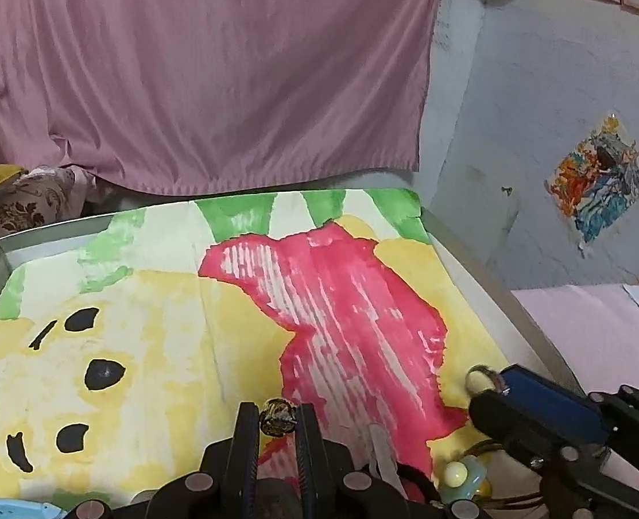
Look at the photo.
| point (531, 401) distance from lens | 121 millimetres |
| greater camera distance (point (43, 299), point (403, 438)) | Point (43, 299) |
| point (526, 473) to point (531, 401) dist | 61 millimetres |
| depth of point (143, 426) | 133 millimetres |
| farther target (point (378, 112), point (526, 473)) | Point (378, 112) |
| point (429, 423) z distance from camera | 163 millimetres |
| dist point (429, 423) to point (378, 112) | 1226 millimetres |
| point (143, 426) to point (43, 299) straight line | 124 millimetres |
